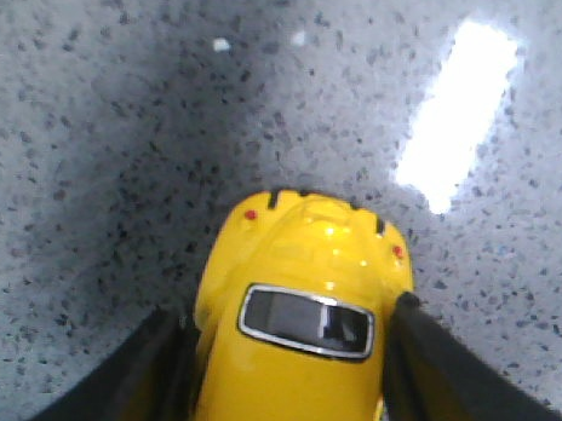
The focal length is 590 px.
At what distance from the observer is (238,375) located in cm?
11.0

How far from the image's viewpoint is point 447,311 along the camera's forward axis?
5.77 inches

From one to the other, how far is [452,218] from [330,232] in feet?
0.12

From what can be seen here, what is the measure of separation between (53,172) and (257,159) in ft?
0.17

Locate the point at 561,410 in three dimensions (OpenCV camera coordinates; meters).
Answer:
(0.070, 0.050, 0.150)

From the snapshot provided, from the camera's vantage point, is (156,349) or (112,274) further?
(112,274)

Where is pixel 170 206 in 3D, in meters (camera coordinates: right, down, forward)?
(-0.027, -0.001, 0.147)

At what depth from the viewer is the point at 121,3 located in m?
0.14

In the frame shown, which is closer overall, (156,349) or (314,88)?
(156,349)

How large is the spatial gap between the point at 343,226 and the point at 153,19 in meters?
0.07

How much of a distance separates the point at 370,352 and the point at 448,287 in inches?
1.59

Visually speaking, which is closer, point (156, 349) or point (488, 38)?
point (156, 349)

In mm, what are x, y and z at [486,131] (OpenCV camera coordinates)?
(48, -18, 138)

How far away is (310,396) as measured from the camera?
10.9 cm

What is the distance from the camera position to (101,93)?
0.469 feet

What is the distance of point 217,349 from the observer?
0.11m

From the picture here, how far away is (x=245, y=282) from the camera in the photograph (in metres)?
0.12

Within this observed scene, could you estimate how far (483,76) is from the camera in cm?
13.6

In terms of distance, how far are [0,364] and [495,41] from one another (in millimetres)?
147

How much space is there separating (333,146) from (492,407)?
0.08m

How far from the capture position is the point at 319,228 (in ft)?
0.40
